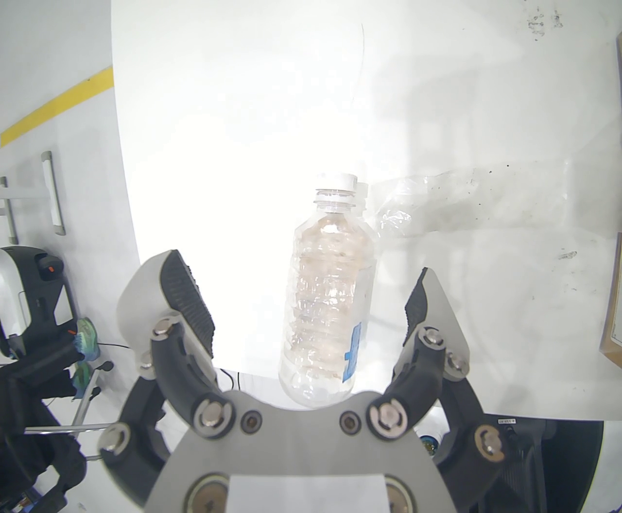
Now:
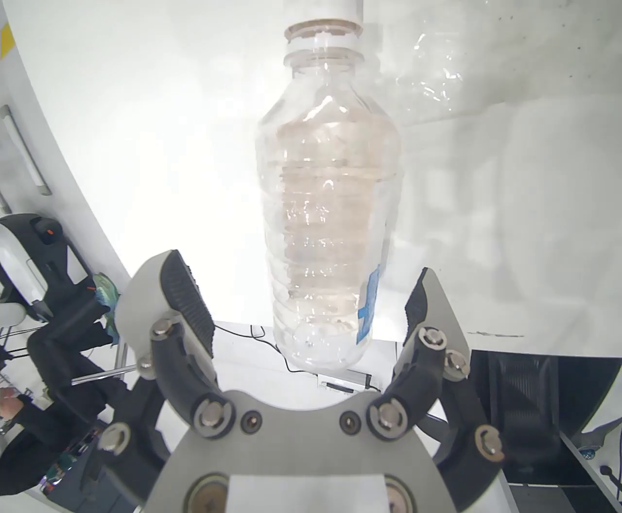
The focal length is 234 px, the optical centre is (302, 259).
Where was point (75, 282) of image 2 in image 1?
[58, 322]
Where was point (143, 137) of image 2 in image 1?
[204, 219]
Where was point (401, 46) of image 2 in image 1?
[377, 197]
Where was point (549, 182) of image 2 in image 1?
[470, 280]
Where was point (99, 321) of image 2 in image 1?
[68, 369]
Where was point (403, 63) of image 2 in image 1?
[377, 206]
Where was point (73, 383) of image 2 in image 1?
[26, 431]
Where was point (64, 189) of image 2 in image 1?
[80, 233]
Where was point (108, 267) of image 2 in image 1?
[96, 314]
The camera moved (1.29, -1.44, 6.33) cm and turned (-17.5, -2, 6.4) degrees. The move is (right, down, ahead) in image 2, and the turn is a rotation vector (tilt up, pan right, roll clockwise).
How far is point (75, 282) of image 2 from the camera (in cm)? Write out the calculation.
Match in image 1: (58, 322)
Lens distortion: too large to triangulate
Estimated depth ≈ 138.0 cm
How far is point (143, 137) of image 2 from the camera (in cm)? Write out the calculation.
Match in image 1: (204, 219)
Lens distortion: too large to triangulate
Estimated depth ≈ 16.5 cm
